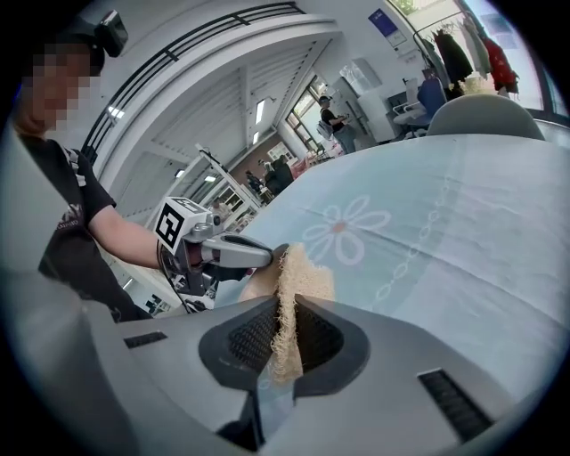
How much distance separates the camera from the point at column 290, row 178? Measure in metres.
~2.122 m

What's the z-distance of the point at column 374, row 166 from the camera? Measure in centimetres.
~27.5 cm

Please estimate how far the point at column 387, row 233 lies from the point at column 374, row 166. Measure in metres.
~0.222 m

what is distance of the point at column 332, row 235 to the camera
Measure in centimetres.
~21.6 cm

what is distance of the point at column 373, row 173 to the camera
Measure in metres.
~0.256 m

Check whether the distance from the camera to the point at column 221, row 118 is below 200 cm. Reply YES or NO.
NO

